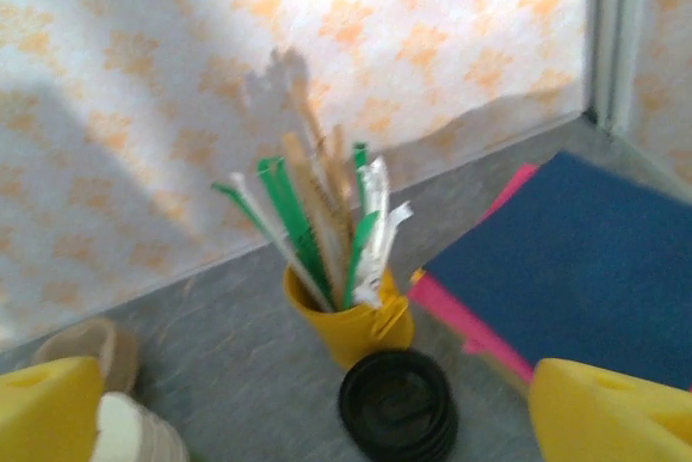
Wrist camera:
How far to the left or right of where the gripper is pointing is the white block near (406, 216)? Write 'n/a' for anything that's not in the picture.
n/a
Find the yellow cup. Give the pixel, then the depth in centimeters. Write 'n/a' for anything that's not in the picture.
(348, 330), 39.5 centimeters
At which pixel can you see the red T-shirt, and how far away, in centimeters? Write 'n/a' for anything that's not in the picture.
n/a
